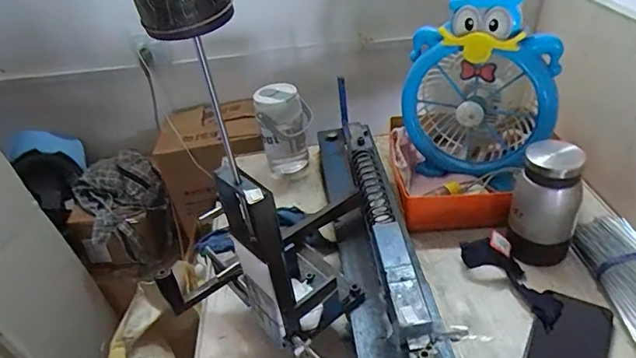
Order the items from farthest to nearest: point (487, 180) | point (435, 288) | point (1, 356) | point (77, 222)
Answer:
point (77, 222) → point (1, 356) → point (487, 180) → point (435, 288)

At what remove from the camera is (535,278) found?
0.60 meters

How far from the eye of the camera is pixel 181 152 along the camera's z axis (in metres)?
1.15

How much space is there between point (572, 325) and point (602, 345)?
34 mm

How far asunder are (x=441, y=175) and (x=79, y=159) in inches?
43.55

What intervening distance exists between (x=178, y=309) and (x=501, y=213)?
17.85 inches

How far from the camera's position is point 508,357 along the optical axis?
51.9 centimetres

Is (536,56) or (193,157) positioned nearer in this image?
(536,56)

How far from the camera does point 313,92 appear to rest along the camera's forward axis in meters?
1.41

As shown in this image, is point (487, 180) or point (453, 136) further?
point (453, 136)

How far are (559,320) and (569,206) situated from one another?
139 millimetres

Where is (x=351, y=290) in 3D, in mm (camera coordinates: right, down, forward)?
(39, 131, 542)

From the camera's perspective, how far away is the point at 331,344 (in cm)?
54.4

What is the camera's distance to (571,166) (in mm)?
547

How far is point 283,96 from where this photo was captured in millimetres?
813

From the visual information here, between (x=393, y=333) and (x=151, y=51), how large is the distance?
1049mm

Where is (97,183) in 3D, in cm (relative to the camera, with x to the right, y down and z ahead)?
(-57.4, 1.1, 120.1)

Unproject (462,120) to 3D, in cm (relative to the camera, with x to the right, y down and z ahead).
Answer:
(22.3, -9.1, 71.2)

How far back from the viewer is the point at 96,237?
1.15 metres

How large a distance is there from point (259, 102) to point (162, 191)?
21.19 inches

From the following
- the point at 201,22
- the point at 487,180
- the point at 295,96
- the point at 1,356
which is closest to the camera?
the point at 201,22

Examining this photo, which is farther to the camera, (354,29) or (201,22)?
(354,29)

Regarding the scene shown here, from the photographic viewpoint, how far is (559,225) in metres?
0.58
